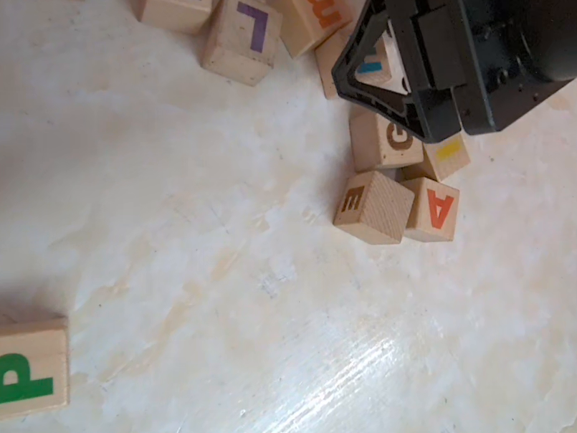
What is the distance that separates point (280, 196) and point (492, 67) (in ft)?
0.437

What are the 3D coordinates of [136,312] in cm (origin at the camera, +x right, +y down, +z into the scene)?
(-7.0, 4.2, 23.6)

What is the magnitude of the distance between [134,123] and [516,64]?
173 millimetres

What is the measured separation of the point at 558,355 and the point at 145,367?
0.957ft

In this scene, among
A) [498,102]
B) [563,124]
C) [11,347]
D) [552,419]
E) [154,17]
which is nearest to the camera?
[498,102]

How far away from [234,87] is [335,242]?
9.8 cm

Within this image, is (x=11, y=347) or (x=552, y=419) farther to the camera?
(x=552, y=419)

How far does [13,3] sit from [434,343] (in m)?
0.279

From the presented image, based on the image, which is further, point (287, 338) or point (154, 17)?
point (287, 338)

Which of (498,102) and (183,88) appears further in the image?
(183,88)

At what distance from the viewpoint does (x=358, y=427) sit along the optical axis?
276 mm

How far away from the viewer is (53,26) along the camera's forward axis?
9.04 inches

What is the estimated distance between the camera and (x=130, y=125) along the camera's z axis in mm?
240

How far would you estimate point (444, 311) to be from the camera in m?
0.304

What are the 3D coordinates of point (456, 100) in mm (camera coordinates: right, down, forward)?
(64, -41, 175)

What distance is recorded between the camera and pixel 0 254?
0.217m

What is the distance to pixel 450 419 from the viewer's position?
302 millimetres

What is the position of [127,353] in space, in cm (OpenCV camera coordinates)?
(-7.3, 5.9, 23.3)

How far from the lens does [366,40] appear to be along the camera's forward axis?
20.7 centimetres

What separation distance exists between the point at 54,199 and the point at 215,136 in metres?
0.078

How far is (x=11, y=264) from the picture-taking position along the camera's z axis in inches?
8.60

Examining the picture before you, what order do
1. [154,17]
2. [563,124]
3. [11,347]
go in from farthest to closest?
[563,124], [154,17], [11,347]

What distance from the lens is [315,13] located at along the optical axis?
24.8cm
